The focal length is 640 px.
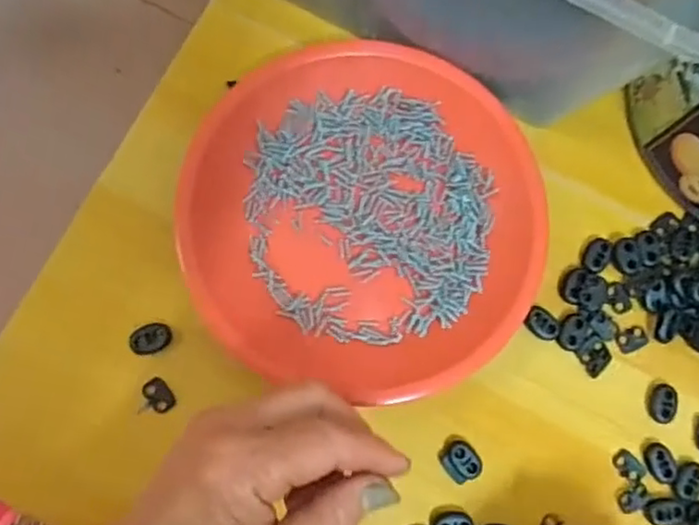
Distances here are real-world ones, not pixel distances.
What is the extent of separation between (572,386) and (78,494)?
26.9cm

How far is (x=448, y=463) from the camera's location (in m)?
0.341

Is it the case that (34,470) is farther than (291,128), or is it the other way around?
(291,128)

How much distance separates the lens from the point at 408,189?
0.368 meters

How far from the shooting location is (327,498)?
10.12 inches

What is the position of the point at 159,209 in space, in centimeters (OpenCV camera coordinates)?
(-10.6, -3.0, 35.6)

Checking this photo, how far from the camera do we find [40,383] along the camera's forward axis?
1.069 ft

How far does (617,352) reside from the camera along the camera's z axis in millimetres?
363

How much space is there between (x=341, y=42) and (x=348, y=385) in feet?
0.637

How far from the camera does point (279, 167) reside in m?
0.362

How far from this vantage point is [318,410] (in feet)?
0.895

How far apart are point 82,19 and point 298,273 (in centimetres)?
73.3

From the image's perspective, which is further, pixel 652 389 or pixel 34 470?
pixel 652 389

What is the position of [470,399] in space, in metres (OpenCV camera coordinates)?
(0.068, 0.077, 0.354)

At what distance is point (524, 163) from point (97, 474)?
27.9 cm

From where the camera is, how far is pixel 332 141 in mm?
368

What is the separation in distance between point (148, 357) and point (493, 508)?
0.673 feet

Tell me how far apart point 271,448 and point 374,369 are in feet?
0.356

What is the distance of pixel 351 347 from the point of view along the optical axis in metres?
0.344

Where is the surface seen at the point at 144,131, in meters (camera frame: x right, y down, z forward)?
(-0.116, -0.074, 0.361)
